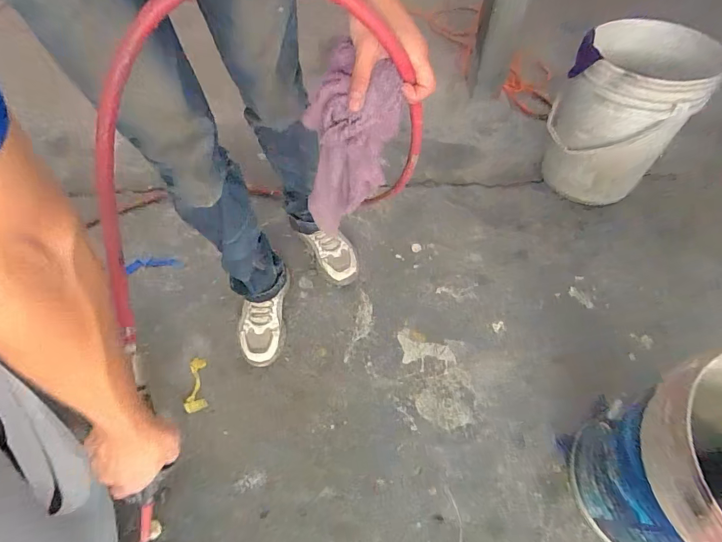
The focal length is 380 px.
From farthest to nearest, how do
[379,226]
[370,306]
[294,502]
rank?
[379,226], [370,306], [294,502]

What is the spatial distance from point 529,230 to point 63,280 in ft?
3.667

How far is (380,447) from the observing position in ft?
2.534

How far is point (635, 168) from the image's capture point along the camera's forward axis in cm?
101.9

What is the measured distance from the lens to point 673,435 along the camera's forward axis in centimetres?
46.2

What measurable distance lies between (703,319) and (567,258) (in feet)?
1.070

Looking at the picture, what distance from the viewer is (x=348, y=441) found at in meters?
0.778

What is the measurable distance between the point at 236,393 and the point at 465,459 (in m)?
0.503

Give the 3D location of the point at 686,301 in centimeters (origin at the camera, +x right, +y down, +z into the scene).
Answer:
(77.4, 7.3, 89.7)

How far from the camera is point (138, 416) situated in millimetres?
355

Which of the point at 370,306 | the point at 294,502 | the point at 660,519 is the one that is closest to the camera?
the point at 660,519

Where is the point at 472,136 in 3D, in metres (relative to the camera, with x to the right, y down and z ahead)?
(0.386, -0.461, 1.333)

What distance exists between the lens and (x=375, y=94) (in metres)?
0.387

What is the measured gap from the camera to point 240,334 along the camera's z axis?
85.9 centimetres

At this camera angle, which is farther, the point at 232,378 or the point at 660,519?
the point at 232,378

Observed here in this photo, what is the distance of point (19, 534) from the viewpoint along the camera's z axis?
15.84 inches

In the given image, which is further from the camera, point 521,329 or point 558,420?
point 521,329

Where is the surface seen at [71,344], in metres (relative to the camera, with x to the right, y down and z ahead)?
(-0.202, 0.052, 0.267)

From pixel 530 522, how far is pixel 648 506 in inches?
9.97

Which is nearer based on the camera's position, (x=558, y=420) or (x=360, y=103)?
(x=360, y=103)

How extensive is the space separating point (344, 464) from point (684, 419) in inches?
22.23

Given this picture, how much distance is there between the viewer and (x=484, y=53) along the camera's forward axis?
113.9 centimetres

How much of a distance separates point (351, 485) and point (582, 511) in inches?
17.02
